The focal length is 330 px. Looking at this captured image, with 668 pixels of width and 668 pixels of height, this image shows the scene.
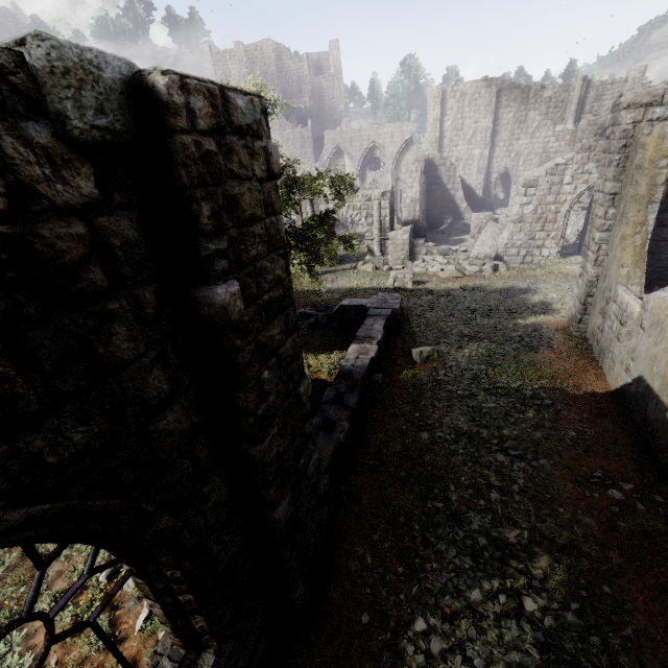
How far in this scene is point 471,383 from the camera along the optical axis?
999 centimetres

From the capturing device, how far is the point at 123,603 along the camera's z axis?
533 cm

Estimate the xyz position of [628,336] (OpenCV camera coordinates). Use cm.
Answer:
(755, 7, 855)

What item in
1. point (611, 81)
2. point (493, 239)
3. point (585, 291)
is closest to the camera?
point (585, 291)

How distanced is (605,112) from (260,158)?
50958 mm

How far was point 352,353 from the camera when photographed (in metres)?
10.4

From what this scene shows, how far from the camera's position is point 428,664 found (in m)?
4.38

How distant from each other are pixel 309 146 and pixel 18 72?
2050 inches

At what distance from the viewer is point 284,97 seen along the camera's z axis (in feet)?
172

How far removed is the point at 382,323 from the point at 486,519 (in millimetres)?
7068

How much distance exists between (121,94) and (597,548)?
8.30m

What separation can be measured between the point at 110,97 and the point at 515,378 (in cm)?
1078

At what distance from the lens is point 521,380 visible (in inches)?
389

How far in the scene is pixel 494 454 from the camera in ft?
24.6

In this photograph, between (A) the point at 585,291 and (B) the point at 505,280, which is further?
(B) the point at 505,280

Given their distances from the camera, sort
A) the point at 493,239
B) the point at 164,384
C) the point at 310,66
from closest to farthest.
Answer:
the point at 164,384, the point at 493,239, the point at 310,66

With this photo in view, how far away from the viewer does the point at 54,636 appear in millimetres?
2234

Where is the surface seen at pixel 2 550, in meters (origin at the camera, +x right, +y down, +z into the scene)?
(-6.24, 4.08, 6.29)

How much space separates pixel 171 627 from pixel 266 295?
328 cm

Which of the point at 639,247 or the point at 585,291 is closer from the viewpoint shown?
the point at 639,247

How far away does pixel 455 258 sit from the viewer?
21.2 m

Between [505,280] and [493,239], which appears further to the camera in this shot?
[493,239]

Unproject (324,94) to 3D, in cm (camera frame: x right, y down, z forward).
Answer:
(-155, -3743, 5219)
